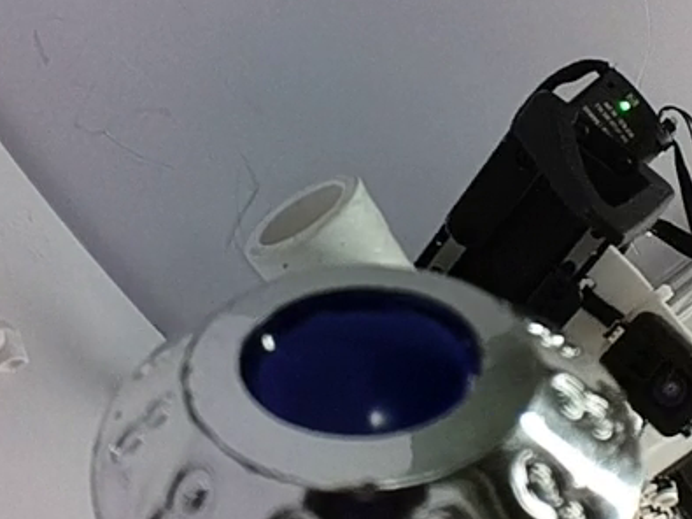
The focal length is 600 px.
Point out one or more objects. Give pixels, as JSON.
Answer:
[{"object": "shiny round cap", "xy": [361, 377]}]

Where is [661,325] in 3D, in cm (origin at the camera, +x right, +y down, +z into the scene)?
(13.0, 2.9, 22.3)

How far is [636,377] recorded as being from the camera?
0.230 m

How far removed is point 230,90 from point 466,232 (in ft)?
1.607

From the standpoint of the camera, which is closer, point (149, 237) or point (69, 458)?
point (69, 458)

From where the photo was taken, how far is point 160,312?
0.759 m

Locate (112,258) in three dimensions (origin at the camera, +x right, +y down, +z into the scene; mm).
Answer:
(-300, 2, 729)

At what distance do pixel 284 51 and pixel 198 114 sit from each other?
125 mm

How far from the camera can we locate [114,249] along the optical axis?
729mm

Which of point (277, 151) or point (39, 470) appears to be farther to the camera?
point (277, 151)

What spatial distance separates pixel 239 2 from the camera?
62.2cm

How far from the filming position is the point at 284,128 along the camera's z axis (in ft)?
2.211

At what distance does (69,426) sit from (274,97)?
416 millimetres

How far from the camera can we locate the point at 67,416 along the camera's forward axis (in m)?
0.516

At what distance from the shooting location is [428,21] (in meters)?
0.622

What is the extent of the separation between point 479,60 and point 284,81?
22.3 centimetres

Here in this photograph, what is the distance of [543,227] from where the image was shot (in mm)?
228

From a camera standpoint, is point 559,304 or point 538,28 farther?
point 538,28
